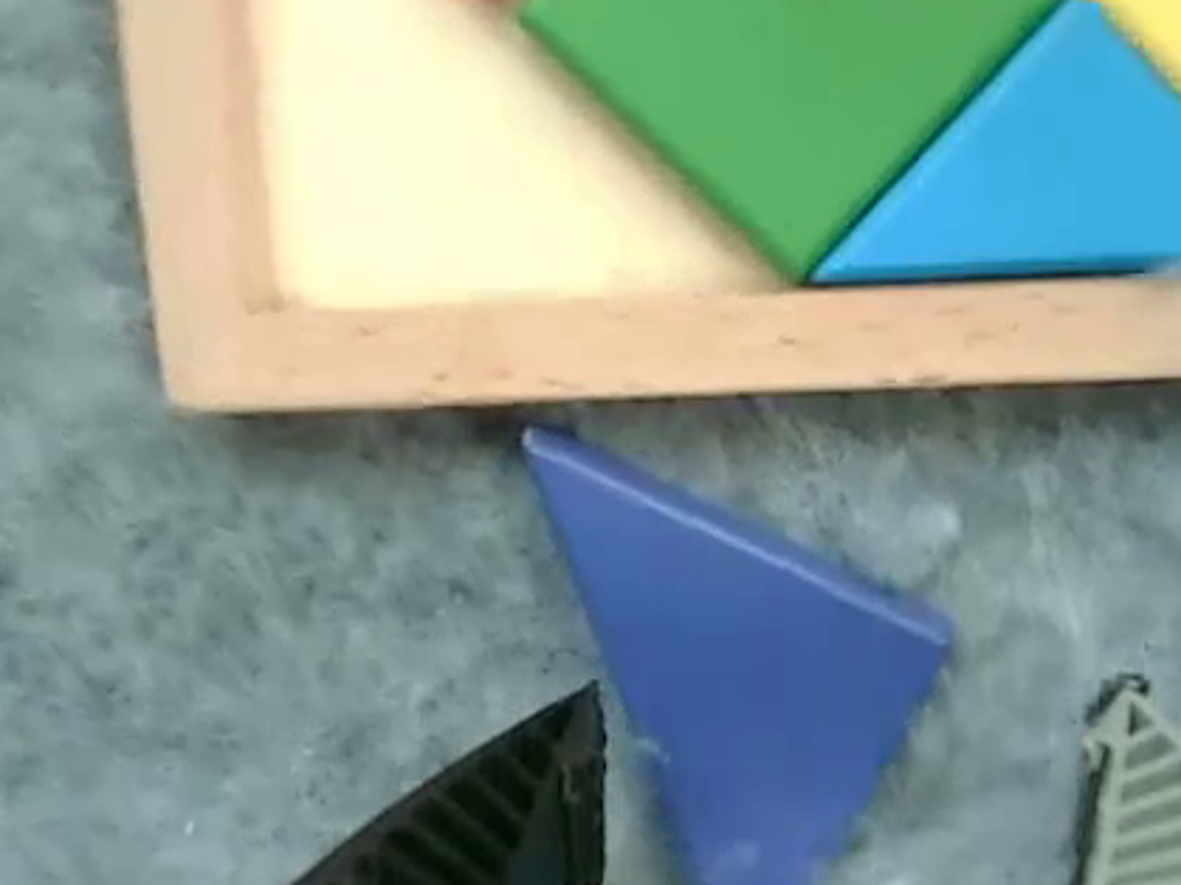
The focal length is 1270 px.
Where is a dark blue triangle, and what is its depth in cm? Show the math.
Location: (770, 672)
Edge pixels: (628, 714), (921, 603)
Size in pixels = √((921 − 628)² + (714 − 603)²) = 313 px
True size ≈ 3.2 cm
Depth = focal length × true size ÷ size in pixels = 1270 × 3.2 ÷ 313 = 13.0 cm
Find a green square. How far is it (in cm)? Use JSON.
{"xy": [790, 23], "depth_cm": 11.4}
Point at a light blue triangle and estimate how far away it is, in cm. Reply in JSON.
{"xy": [1078, 164], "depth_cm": 11.6}
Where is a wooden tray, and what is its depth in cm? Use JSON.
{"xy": [257, 43], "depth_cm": 12.1}
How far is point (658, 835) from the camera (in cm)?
14.0
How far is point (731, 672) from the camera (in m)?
0.13
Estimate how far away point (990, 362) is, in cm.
12.0
